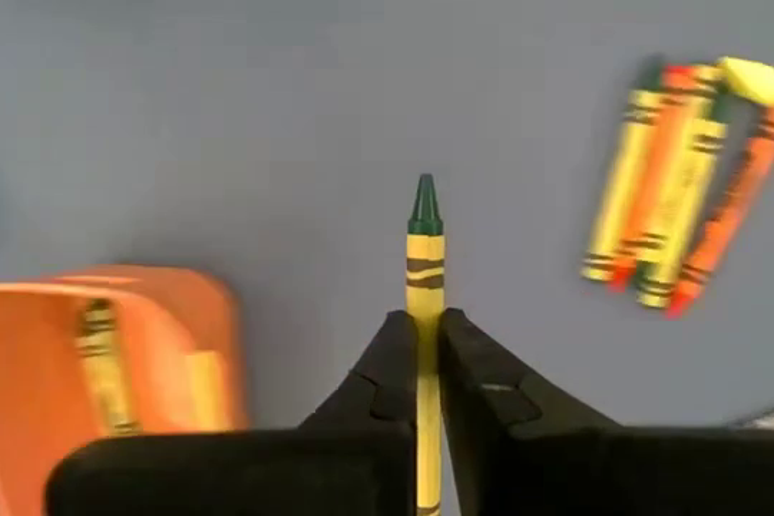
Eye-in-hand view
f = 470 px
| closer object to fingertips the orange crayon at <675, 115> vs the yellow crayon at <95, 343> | the orange crayon |
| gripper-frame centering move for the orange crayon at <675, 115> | right by 10.2 centimeters, up by 4.4 centimeters |
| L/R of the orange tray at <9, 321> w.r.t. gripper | left |
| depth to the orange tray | 20.3 centimeters |
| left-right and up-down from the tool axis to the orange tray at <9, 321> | left by 17.5 centimeters, down by 4.2 centimeters |
